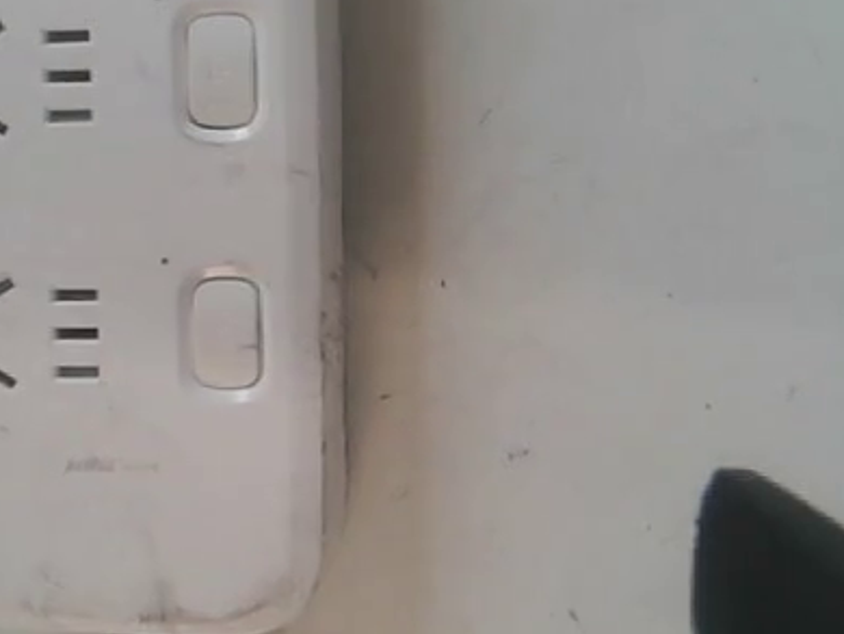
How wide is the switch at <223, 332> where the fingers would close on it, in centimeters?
My estimate is 1.1 centimeters.
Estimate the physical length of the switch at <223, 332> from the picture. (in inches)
I'd say 0.7 inches.
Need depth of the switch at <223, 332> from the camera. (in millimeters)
That's 164 millimeters.
